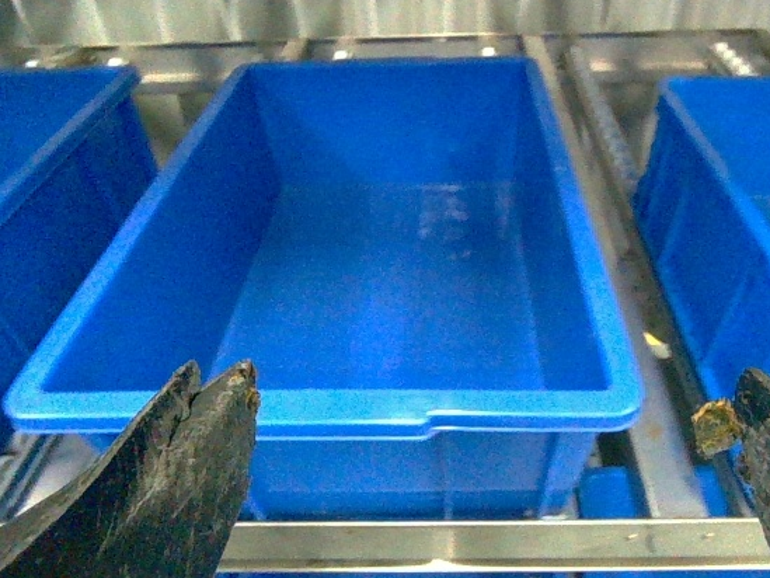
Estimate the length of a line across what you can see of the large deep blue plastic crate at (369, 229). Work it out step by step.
Physical span ≈ 35.2 cm
Opposite edges: (79, 294), (610, 286)
Span in pixels = √((610 - 79)² + (294 - 286)²) = 531 px
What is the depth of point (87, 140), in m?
0.569
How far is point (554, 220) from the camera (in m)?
0.496
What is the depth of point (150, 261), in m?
0.428
